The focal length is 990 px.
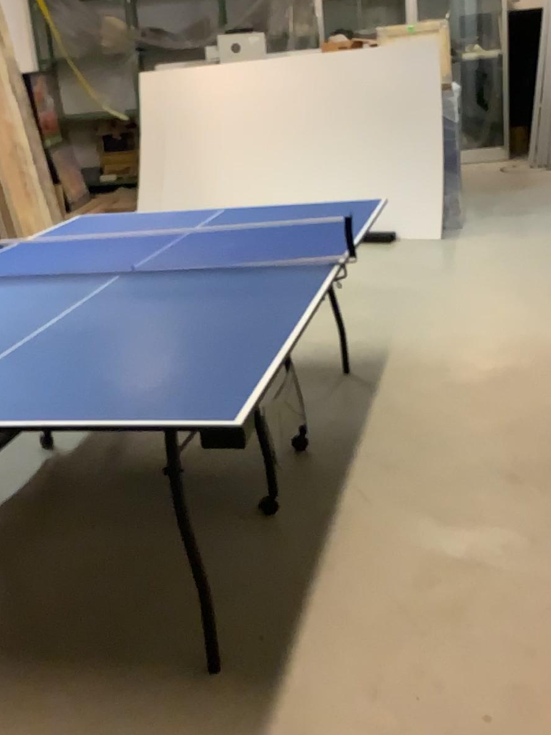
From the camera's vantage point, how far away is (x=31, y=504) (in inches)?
136

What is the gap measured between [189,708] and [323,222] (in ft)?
5.58

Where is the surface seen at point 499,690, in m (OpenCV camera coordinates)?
(0.51, 0.73, 2.32)

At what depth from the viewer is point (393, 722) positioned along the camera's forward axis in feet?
7.33

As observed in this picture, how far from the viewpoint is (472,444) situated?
11.9 ft

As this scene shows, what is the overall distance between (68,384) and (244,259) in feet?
3.59

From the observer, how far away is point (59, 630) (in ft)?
8.83

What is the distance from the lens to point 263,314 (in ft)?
8.66

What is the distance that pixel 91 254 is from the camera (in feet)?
11.0

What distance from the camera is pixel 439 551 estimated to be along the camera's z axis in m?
2.92

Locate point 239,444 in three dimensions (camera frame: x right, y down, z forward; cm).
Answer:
(-13, 27, 357)

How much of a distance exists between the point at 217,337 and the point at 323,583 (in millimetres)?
792

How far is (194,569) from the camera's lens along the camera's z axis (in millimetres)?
2486

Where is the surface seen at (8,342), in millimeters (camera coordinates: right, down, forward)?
(-710, -67, 2635)

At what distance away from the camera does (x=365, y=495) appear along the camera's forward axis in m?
3.30
